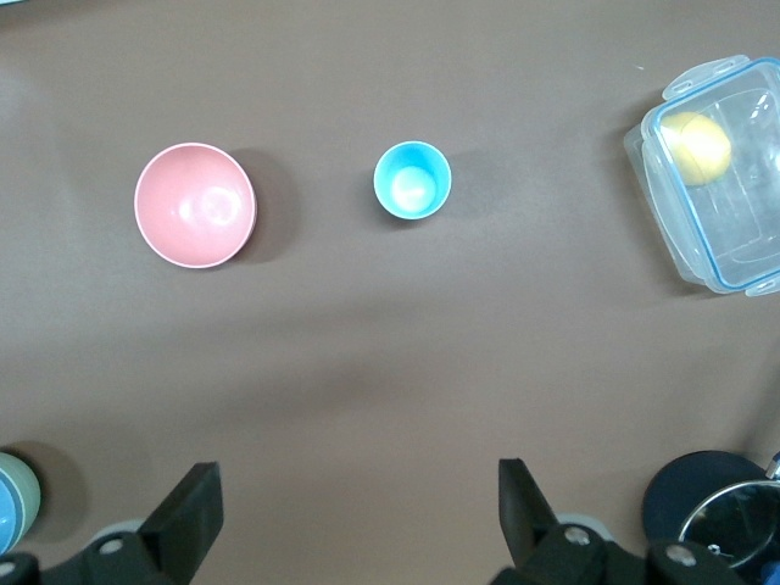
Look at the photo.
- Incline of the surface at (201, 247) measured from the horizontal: 29 deg
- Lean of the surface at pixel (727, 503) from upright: 63 deg
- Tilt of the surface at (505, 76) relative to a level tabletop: 0 deg
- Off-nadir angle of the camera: 7 deg
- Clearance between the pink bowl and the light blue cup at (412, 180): 13.4 centimeters
